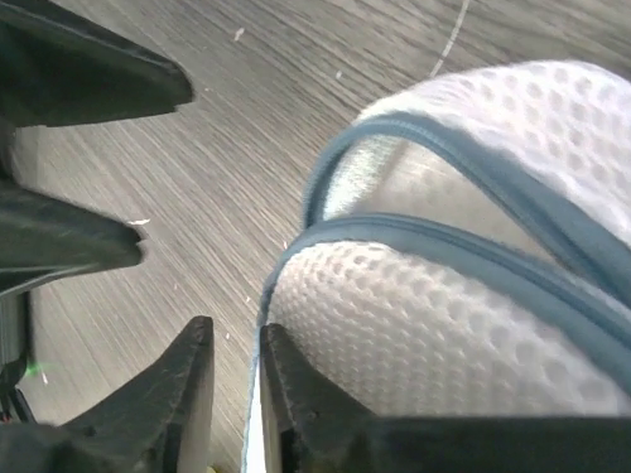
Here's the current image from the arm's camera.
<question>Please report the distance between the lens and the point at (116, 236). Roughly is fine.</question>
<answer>The point at (116, 236) is at a depth of 5 in.</answer>
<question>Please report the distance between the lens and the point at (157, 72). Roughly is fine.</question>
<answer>The point at (157, 72) is at a depth of 6 in.</answer>
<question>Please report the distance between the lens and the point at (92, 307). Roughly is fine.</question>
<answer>The point at (92, 307) is at a depth of 14 in.</answer>
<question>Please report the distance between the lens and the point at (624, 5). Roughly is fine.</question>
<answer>The point at (624, 5) is at a depth of 4 in.</answer>
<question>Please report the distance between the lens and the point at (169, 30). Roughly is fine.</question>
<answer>The point at (169, 30) is at a depth of 9 in.</answer>
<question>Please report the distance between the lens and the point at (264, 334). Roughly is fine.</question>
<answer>The point at (264, 334) is at a depth of 5 in.</answer>
